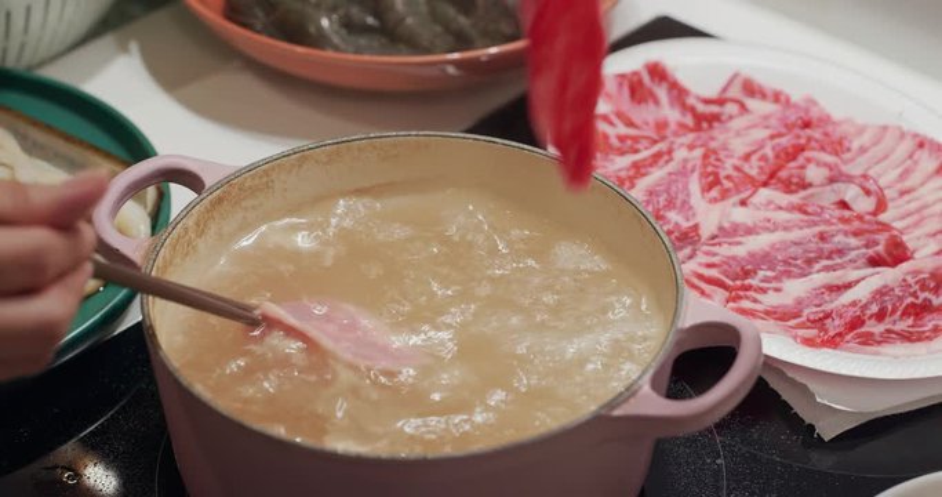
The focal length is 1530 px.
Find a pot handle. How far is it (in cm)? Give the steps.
Pixel: (710, 401)
Endpoints: (646, 430), (748, 320)
Apparent span = √((748 − 646)² + (430 − 320)²) = 150 px
Physical span ≈ 6.0 cm
Depth = focal length × physical span ÷ apparent span = 1530 × 6.0 ÷ 150 = 61.2 cm
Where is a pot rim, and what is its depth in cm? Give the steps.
Pixel: (418, 459)
Endpoints: (145, 297), (679, 322)
Apparent span = √((679 − 145)² + (322 − 297)²) = 535 px
Physical span ≈ 21.3 cm
Depth = focal length × physical span ÷ apparent span = 1530 × 21.3 ÷ 535 = 60.9 cm
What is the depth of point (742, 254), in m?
0.893
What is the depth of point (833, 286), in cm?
87.0
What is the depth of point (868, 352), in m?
0.813
